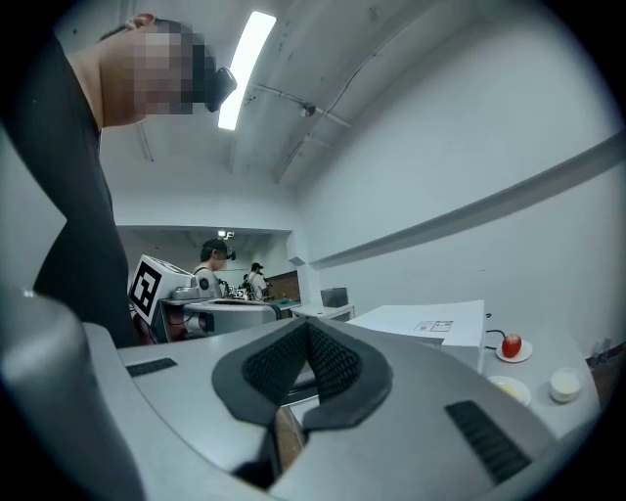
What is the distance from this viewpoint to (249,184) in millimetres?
2573

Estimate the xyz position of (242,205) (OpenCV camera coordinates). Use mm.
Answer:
(-1216, -715, 2452)

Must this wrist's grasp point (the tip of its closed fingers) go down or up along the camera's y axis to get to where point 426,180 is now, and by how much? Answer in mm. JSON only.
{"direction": "up", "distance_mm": 610}

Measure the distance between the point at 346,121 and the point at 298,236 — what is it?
2.076 metres

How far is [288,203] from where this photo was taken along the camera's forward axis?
9.689 feet

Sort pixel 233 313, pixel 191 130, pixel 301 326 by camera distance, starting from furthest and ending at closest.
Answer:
pixel 191 130 → pixel 233 313 → pixel 301 326

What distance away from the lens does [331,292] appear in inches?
87.99

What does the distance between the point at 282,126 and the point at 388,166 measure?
1604 mm

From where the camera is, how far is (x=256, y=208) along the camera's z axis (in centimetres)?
259.4

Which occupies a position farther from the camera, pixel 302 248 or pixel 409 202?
pixel 302 248

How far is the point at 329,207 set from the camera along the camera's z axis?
218.4cm

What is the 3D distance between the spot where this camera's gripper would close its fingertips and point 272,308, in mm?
56

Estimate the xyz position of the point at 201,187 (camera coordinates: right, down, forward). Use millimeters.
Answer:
(-1857, -998, 2079)

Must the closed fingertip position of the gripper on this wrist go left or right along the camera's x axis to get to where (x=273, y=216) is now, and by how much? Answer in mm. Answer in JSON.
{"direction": "left", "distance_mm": 699}

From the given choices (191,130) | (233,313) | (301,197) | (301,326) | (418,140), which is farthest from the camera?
(301,197)

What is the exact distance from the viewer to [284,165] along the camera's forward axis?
98.04 inches

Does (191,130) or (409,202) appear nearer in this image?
(409,202)

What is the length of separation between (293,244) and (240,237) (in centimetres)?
313.8

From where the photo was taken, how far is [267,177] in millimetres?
2789

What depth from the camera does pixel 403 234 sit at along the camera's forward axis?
1356mm

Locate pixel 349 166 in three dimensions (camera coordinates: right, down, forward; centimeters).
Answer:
(51.7, -104.2, 177.3)

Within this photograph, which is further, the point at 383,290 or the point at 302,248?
the point at 302,248

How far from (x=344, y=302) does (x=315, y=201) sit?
1721 millimetres

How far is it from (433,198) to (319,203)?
1.690 m

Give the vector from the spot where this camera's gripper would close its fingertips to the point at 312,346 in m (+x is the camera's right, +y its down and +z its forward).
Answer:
(0.009, 0.022, -0.009)

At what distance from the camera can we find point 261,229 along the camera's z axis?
2619mm

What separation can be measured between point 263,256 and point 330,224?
339.9 centimetres
